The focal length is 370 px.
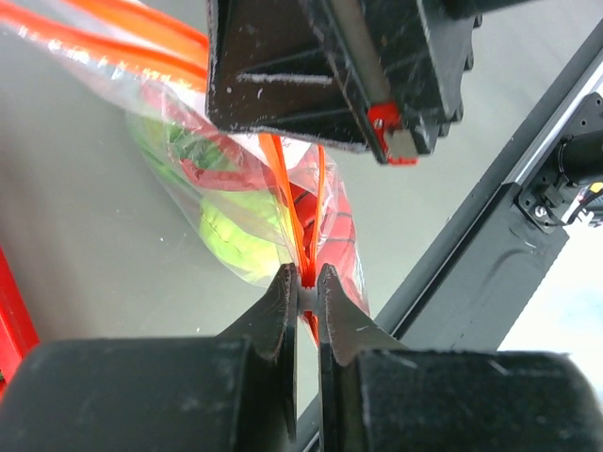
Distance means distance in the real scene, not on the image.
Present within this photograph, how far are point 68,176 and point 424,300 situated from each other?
387 millimetres

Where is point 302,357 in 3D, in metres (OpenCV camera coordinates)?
(-0.004, 0.138, 0.387)

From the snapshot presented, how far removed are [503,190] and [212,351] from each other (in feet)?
1.635

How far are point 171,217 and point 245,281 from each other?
0.093m

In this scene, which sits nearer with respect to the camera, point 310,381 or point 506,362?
point 506,362

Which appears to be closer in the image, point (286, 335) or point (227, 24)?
point (286, 335)

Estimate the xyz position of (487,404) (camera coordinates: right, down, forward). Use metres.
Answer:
(0.015, 0.015, 0.030)

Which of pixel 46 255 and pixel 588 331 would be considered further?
pixel 588 331

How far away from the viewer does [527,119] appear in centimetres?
47.0

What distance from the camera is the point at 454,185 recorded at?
0.436m

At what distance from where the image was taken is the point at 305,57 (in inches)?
4.01

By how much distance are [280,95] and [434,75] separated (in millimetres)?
63

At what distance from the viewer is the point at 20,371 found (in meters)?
0.034

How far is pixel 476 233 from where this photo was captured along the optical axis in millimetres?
446

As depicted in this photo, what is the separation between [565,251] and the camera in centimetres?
48.5

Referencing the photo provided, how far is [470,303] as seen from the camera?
441mm

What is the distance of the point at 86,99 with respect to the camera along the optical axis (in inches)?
12.74
